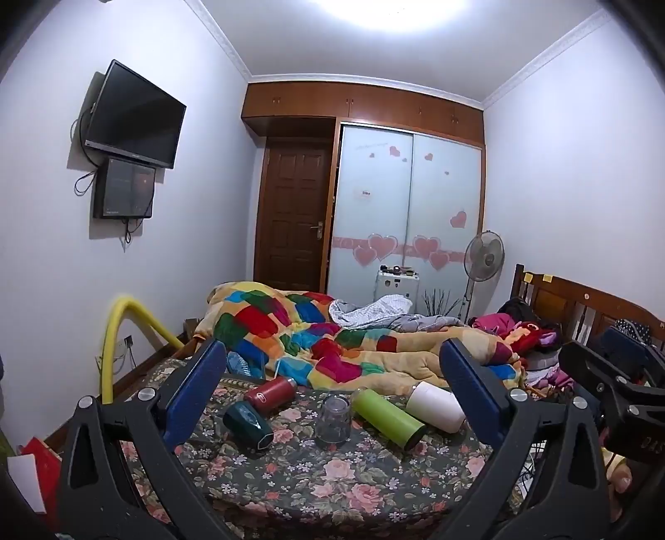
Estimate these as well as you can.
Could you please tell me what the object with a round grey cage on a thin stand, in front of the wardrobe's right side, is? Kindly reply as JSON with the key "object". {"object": "standing fan"}
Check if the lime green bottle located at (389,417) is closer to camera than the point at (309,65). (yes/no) yes
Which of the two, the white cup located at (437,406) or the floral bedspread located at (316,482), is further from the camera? the white cup
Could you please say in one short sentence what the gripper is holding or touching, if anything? The gripper does not appear to be holding anything.
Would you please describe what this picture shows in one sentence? A bedroom with a colourful patchwork blanket on a bed, a wall-mounted screen, a wardrobe with heart designs and a fan, with several cups or bottle-like containers lying on a floral cloth between the open gripper jaws in the foreground.
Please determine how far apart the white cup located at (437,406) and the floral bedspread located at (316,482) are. 28.7 cm
